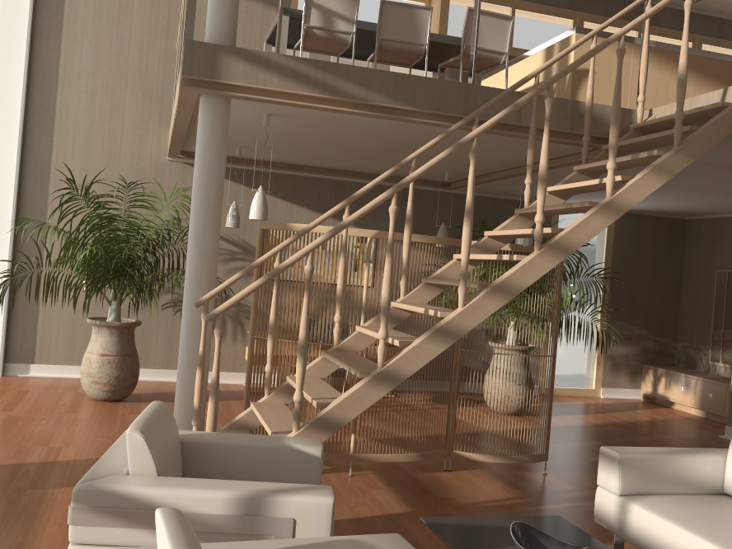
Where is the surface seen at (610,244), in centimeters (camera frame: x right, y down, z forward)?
(310, -38, 938)

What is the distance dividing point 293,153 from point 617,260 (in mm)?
4577

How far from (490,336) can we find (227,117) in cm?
518

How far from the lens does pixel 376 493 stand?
14.9ft

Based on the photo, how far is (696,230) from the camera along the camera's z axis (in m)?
9.49

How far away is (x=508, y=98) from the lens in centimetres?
509

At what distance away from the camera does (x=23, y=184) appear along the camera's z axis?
7383mm

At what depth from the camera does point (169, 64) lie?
776cm

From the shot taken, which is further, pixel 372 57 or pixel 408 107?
pixel 372 57

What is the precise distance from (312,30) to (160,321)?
12.2ft

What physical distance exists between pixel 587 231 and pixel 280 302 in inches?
78.8

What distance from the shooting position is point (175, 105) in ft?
18.0

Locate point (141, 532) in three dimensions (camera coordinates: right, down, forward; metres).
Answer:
(-0.76, 0.87, 2.47)

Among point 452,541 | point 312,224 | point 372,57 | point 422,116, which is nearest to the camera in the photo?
point 452,541

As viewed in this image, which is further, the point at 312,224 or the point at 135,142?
the point at 135,142

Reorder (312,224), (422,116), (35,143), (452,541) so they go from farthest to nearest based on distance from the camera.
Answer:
(35,143), (422,116), (312,224), (452,541)

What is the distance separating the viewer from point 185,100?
4839 millimetres

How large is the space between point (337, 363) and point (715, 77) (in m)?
4.84

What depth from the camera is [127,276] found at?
21.3ft

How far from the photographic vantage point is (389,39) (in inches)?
227

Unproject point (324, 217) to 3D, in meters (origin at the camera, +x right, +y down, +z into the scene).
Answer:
(-0.26, -0.36, 4.61)

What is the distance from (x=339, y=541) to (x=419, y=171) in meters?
2.14

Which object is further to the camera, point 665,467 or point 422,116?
point 422,116
